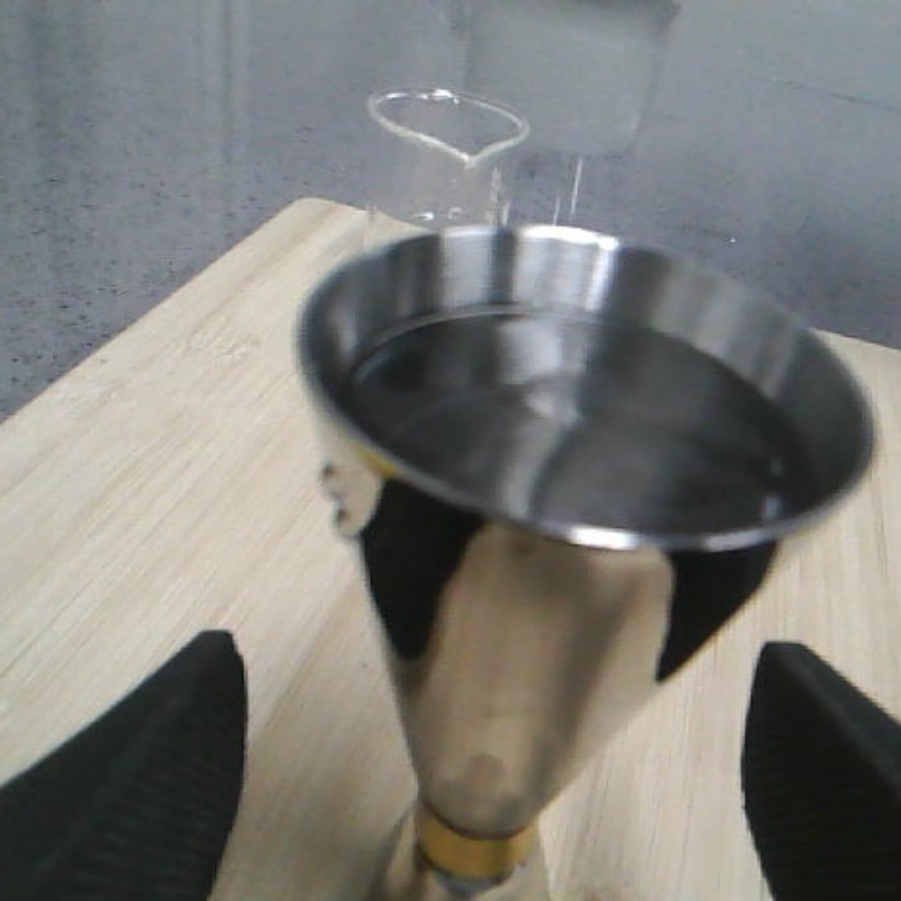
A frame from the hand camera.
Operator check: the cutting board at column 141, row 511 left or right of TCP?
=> left
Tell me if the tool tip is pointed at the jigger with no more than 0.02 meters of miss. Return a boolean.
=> false
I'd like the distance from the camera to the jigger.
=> roughly 0.106 meters
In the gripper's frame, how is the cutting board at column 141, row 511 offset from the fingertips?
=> left: 0.082 meters; down: 0.024 meters; forward: 0.105 meters
